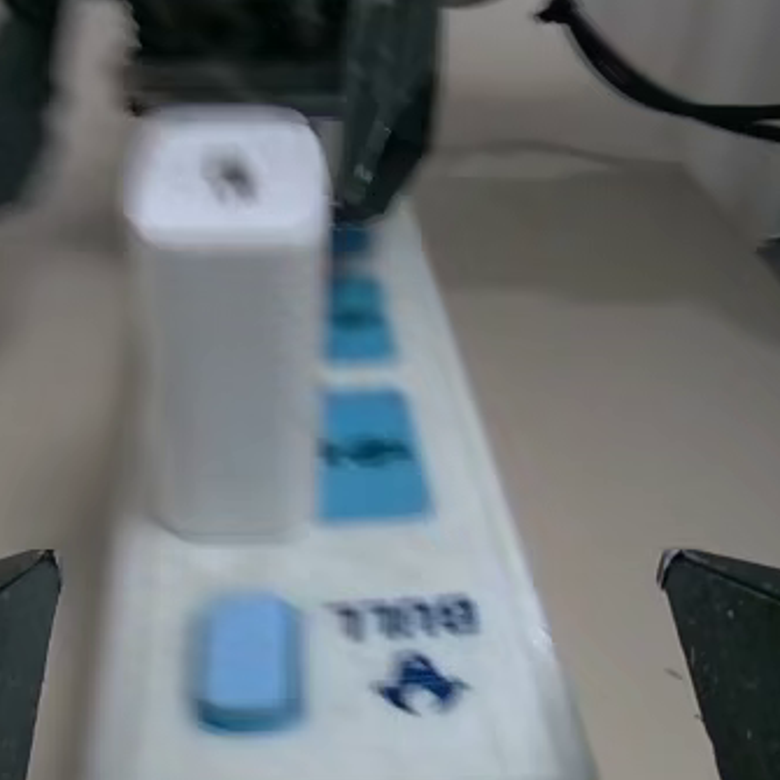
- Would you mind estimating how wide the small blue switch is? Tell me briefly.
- The true width of the small blue switch is 0.6 inches.
